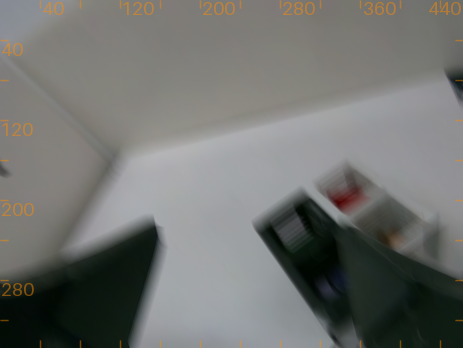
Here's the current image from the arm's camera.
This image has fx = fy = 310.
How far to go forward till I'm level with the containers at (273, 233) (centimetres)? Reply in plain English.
The forward distance from the fingertips along the gripper's pointing direction to the containers at (273, 233) is 21.3 cm.
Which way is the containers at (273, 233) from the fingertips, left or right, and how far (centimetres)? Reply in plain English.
Lining my fingers up with the containers at (273, 233) takes a sideways move of 2.7 cm right.
